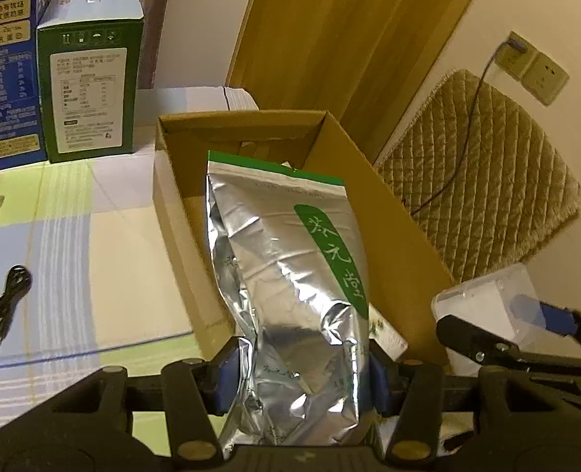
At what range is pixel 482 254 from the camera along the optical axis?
69.1 cm

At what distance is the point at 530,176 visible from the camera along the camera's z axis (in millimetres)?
592

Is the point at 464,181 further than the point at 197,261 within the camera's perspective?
Yes

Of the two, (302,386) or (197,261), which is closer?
(302,386)

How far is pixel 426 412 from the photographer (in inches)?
2.75

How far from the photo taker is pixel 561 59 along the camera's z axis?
522 mm

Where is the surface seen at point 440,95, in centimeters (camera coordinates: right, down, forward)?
(33.7, -32.6, 74.3)

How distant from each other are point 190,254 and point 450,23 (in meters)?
0.819

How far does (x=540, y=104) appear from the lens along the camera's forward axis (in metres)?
0.591

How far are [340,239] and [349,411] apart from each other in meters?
0.070

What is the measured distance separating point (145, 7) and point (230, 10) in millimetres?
752

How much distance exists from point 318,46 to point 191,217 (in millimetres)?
451

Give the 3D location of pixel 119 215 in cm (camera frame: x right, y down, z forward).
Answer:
(-20.9, -2.7, 41.3)

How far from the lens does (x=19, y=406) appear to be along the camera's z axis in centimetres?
24.4

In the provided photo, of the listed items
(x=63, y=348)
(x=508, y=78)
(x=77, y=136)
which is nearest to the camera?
(x=63, y=348)

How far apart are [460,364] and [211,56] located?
2.515 feet

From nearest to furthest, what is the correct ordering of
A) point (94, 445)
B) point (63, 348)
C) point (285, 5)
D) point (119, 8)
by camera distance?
point (94, 445), point (63, 348), point (119, 8), point (285, 5)

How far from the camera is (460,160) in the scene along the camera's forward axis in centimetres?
73.0

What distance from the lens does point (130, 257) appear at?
1.259ft

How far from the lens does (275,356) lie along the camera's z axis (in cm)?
12.7

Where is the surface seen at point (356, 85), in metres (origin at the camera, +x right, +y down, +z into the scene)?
(0.149, -0.349, 0.787)

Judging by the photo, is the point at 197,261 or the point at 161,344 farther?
the point at 161,344

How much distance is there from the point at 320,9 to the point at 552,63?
479 millimetres
